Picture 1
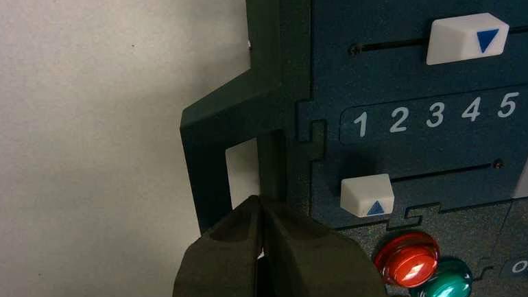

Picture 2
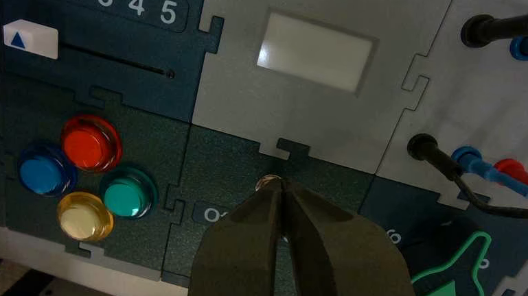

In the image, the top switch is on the left.
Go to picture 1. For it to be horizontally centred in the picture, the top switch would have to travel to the left.
